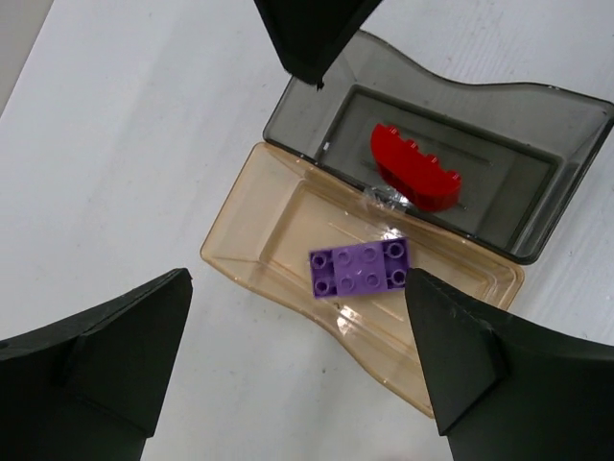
### In which direction, right or left, would the red arched lego seen at column 414, row 171 travel across the frame if it were brought toward the middle?
Left.

### Is it true that the part of the dark grey container seen at column 566, row 182 is anywhere but the left half of the image?
Yes.

### Trimming the image from the top edge downward, which of the red arched lego seen at column 414, row 171 or the purple lego seen at column 360, row 269 stays visible longer?
The purple lego.

### Which half of the frame is the better place to drop a tool that must not touch the part of the dark grey container seen at column 566, row 182, left or right?
Left.

### If you had to point to where the red arched lego seen at column 414, row 171 isn't, would you point right or left of centre?
Left.

